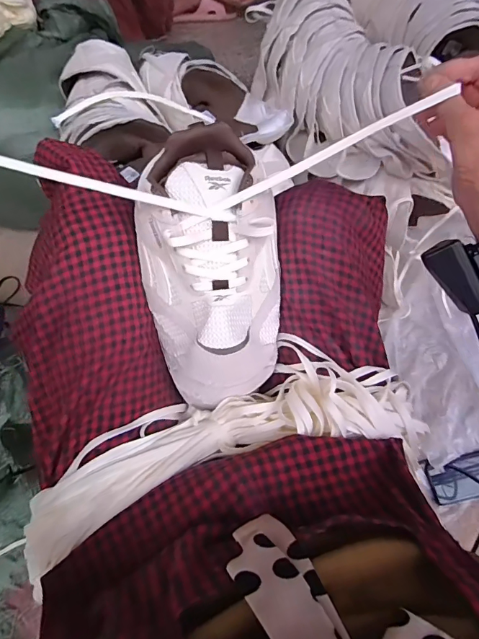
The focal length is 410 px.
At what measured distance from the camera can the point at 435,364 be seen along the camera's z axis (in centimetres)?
84.3

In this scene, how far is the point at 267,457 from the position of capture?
339 millimetres

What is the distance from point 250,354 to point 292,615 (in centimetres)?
23.2

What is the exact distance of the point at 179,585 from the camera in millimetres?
234

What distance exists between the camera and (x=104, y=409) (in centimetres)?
38.3

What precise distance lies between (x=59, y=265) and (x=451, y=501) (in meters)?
0.77

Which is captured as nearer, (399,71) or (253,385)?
(253,385)

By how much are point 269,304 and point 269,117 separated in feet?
1.58

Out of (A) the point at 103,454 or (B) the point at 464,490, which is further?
(B) the point at 464,490

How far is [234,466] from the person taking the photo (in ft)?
1.09

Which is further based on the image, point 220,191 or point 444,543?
point 220,191

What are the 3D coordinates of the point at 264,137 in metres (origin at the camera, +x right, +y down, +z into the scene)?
(0.044, -0.315, 0.717)

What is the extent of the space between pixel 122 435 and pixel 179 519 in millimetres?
104

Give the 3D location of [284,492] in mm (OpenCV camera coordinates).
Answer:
(35, 138, 328)

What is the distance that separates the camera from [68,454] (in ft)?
1.24

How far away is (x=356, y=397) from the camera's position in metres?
0.38

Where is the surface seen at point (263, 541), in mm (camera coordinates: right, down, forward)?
(15, 139, 258)

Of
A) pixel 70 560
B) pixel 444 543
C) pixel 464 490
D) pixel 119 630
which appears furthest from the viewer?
pixel 464 490

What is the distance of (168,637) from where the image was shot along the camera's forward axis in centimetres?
20.6

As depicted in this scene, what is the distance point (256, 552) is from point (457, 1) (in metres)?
0.87

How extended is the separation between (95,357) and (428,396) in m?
0.68

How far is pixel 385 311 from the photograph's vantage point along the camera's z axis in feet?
2.90

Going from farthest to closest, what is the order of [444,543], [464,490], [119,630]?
[464,490], [444,543], [119,630]
